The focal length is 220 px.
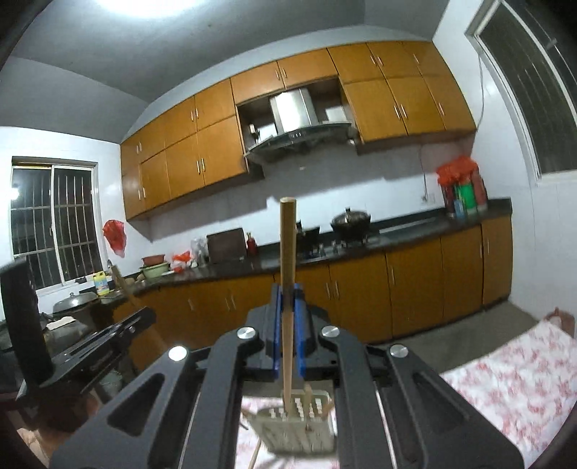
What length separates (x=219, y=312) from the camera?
1625mm

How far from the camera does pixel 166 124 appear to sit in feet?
5.90

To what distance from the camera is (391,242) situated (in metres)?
1.31

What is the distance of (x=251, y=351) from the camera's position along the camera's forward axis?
7.3cm

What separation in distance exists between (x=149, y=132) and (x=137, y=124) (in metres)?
0.34

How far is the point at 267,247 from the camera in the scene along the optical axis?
2054 mm

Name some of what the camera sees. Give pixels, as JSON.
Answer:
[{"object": "red floral cloth", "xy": [505, 375]}]

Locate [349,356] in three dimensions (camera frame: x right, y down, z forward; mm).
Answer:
(21, 41, 65)

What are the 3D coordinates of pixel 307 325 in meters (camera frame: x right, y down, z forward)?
(0.008, 0.037, 0.085)

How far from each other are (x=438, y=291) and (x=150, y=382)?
165.6 cm

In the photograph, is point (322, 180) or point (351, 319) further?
point (322, 180)

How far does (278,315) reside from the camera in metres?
0.09

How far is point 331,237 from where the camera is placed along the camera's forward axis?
1882 mm

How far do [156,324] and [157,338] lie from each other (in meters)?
0.13

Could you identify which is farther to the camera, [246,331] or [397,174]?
[397,174]

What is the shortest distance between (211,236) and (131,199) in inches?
42.07

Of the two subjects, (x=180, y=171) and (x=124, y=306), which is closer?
(x=124, y=306)

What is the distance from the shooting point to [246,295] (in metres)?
1.55
